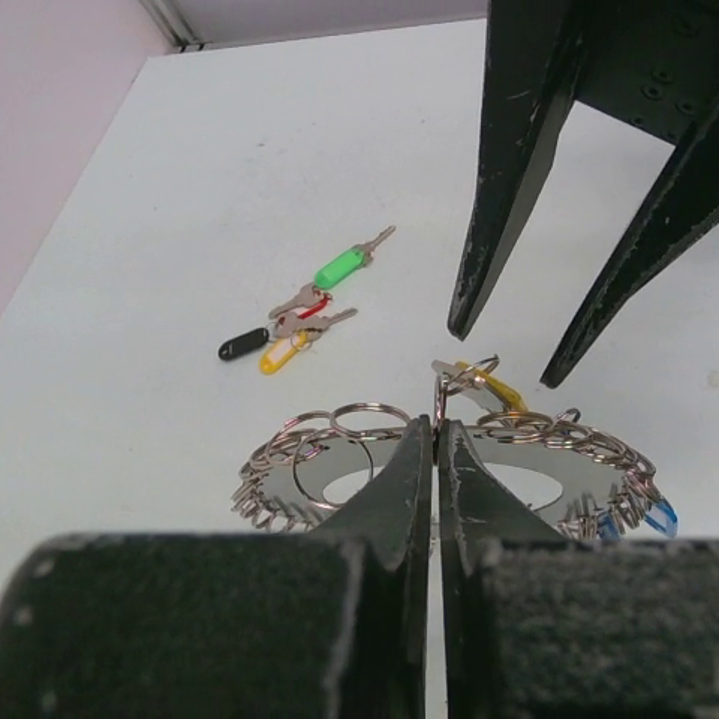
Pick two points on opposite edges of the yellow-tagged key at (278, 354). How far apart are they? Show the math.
True span ≈ 4.9 cm
Edge pixels: (260, 369), (305, 333)
Apparent span = sqrt((305 - 260)^2 + (369 - 333)^2) = 58 px
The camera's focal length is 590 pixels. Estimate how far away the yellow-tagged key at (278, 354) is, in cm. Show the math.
Distance = focal length * true span / apparent span = 590 * 4.9 / 58 = 49.8 cm
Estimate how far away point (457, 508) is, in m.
0.09
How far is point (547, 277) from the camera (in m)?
0.47
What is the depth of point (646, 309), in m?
0.43
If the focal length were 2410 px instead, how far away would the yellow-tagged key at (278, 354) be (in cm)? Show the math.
Distance = focal length * true span / apparent span = 2410 * 4.9 / 58 = 203.6 cm
